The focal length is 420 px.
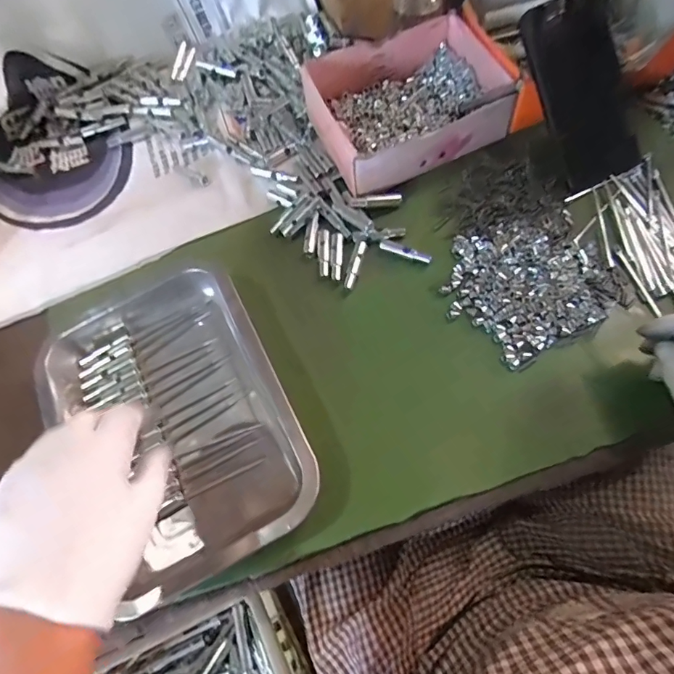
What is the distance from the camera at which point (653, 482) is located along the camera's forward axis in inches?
16.17

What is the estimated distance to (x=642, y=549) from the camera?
0.389 meters

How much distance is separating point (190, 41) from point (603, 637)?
2.339 ft

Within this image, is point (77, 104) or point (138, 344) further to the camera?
point (77, 104)

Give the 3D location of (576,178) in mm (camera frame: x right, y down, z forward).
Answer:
(228, -150, 393)

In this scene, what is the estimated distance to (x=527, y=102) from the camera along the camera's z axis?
0.400 m

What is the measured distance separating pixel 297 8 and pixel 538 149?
1.192 feet

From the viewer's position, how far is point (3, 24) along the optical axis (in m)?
0.479

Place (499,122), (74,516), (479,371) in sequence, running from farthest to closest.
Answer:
(499,122) > (479,371) > (74,516)

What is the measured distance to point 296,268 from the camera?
1.375ft

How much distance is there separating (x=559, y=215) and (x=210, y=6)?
484 mm

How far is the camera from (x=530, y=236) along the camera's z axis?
0.388 metres

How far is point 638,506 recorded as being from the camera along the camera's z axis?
1.329ft

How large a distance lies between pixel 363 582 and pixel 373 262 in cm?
33.5

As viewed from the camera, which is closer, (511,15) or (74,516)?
(74,516)

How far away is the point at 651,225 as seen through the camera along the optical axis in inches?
14.62

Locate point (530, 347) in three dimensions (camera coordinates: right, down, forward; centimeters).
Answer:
(16.8, 0.9, 35.3)

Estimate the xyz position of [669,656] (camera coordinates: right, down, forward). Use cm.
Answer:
(16.2, 15.5, 18.3)

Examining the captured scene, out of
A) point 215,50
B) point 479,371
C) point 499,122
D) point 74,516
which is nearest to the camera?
point 74,516

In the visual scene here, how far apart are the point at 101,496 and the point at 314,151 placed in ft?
1.235

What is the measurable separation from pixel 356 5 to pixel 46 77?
1.229 feet

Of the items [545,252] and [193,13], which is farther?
[193,13]

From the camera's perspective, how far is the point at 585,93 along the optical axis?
38.9 cm
